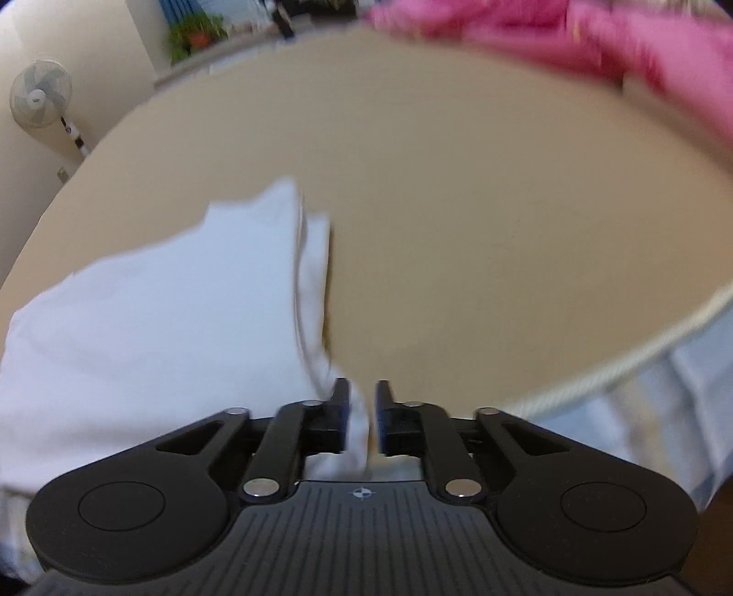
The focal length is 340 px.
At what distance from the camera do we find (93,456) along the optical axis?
20.8cm

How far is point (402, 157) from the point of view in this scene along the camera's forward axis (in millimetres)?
379

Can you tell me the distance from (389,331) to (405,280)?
1.89 inches

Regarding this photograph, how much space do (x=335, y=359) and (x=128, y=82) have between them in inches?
87.95

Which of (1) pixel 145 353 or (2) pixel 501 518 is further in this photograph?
(1) pixel 145 353

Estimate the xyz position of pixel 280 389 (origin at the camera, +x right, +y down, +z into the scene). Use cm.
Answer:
(-5.8, 5.7, 22.5)

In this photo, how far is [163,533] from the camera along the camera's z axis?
4.0cm

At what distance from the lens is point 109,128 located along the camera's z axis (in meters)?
1.472

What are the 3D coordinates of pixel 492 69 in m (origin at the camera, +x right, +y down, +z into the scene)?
(0.275, -0.508, 0.573)

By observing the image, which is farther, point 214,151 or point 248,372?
point 214,151

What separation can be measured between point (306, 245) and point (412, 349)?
0.136m

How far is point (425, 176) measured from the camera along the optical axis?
0.349 metres

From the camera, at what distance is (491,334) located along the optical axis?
230 millimetres

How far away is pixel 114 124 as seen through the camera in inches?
58.09

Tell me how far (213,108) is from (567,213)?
0.801 metres

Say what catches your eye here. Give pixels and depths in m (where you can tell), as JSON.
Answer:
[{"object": "board", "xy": [458, 206], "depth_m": 0.312}, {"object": "white cord", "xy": [618, 361]}, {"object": "quilt", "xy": [641, 41]}, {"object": "plant", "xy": [197, 34], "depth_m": 1.467}, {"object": "cloth", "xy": [151, 311], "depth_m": 0.289}, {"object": "fan", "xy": [39, 96]}]

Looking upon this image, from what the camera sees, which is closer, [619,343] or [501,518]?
[501,518]

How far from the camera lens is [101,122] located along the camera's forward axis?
141.3 cm
